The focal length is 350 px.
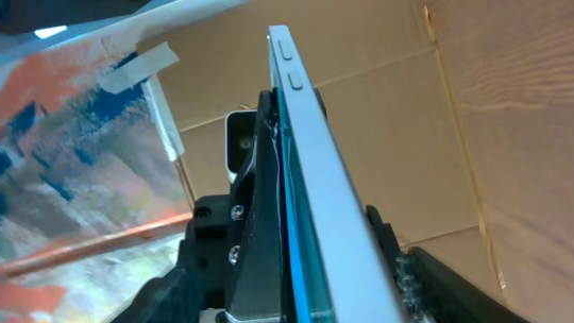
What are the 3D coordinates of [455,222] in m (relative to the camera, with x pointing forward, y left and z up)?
(0.732, -0.359, -0.130)

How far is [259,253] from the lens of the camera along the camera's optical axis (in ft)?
0.359

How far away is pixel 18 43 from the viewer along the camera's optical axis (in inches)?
29.85

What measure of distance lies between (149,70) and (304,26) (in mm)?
345

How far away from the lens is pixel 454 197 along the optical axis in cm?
72.7

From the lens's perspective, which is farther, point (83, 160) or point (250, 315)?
point (83, 160)

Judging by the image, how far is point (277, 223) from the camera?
108 mm

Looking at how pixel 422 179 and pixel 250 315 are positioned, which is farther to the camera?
pixel 422 179

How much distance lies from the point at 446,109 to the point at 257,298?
698mm

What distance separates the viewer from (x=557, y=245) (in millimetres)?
473

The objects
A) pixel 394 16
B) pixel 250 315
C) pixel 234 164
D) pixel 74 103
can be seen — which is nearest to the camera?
pixel 250 315

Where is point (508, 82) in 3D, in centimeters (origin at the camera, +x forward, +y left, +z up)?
(47.0, -30.6, 11.0)

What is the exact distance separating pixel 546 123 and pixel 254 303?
0.458m

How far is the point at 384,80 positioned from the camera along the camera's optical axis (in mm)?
705

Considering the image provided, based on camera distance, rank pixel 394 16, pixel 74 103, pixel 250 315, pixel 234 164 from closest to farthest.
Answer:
pixel 250 315 < pixel 234 164 < pixel 394 16 < pixel 74 103

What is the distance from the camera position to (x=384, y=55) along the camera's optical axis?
2.288 feet

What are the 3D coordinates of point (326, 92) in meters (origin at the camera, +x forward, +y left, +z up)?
(0.718, -0.083, 0.143)

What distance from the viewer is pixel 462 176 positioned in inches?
28.33

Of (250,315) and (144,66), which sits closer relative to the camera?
(250,315)

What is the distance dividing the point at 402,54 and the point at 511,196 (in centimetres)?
33.3

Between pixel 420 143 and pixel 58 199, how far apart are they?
2.732 feet

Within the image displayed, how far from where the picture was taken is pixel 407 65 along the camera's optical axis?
2.285ft

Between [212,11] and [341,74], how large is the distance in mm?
299
